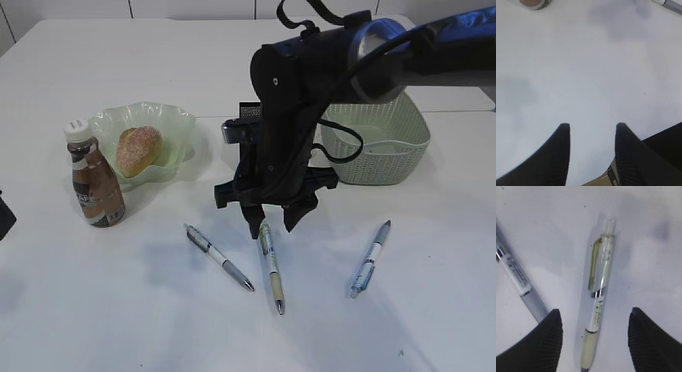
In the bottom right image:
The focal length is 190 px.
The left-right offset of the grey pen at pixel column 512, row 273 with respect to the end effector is 67 millimetres to the left.
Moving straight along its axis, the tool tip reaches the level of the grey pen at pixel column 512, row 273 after 50 millimetres.
